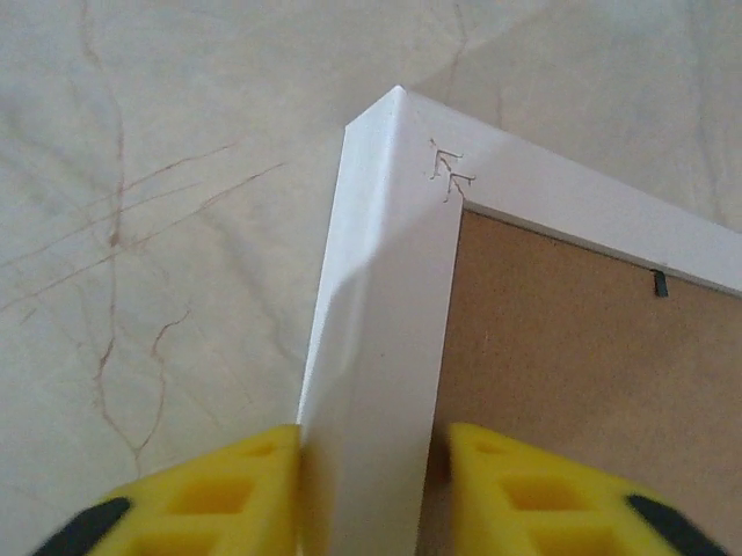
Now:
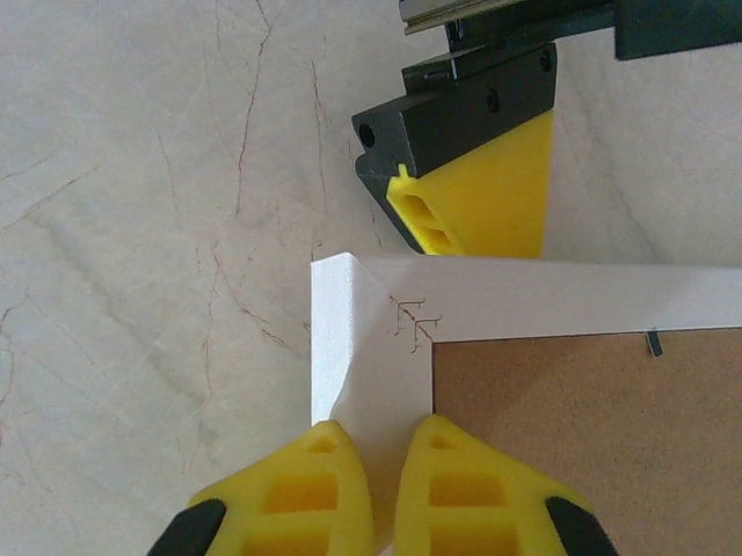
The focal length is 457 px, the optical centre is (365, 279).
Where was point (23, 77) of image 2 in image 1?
[216, 42]
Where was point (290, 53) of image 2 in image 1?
[479, 69]
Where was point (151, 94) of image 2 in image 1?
[345, 88]
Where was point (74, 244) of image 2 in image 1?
[247, 254]
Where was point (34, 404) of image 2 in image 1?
[180, 449]
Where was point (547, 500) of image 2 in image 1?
on the gripper
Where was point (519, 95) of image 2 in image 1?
out of view
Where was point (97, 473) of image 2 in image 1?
hidden
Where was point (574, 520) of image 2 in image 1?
on the gripper
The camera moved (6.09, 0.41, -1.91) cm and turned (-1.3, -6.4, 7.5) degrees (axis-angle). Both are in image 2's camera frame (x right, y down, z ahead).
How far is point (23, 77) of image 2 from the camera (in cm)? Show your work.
Match in image 1: (216, 42)
Lens distortion: small
With the camera's turn undone = (216, 42) rotated by (1.3, 6.4, -7.5) degrees = (240, 55)
Disparity in x = 240 - 23 = 217 px
Pixels from centre = 240 - 365 = -125 px
Depth = (focal length · move right - pixels from centre · move ahead) / disparity = (457 · 6.09 - (-125) · (-1.91)) / 217 = (2783.13 - 238.75) / 217 = 2544.38 / 217 = 11.7 cm
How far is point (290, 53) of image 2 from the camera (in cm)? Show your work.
Match in image 1: (479, 69)
Lens distortion: small
With the camera's turn undone = (479, 69) rotated by (1.3, 6.4, -7.5) degrees = (506, 32)
Disparity in x = 506 - 290 = 216 px
Pixels from centre = 506 - 365 = 141 px
Depth = (focal length · move right - pixels from centre · move ahead) / disparity = (457 · 6.09 - 141 · (-1.91)) / 216 = (2783.13 - (-269.31)) / 216 = 3052.44 / 216 = 14.1 cm
